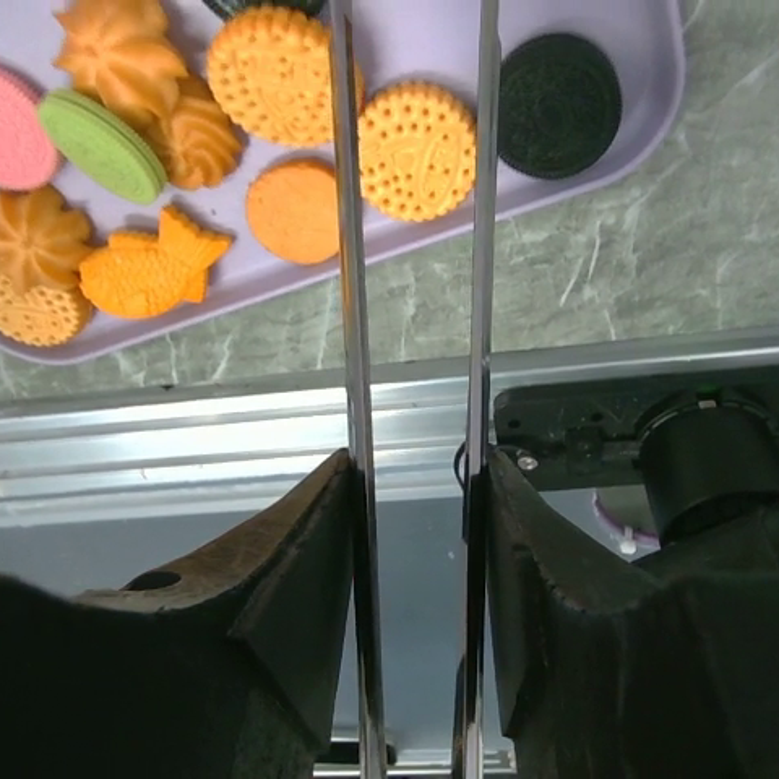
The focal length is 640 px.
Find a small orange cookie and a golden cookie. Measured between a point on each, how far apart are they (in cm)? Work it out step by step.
Small orange cookie: pixel (417, 133), depth ≈ 21.7 cm
Golden cookie: pixel (34, 239), depth ≈ 24.3 cm
Gap across the image ≈ 15.1 cm
Depth gap = 24.3 − 21.7 = 2.6 cm
Distance = √(gap across the image² + depth gap²) = √(15.1² + 2.6²) = 15.3 cm
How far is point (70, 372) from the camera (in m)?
0.316
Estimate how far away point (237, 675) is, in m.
0.060
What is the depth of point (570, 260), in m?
0.265
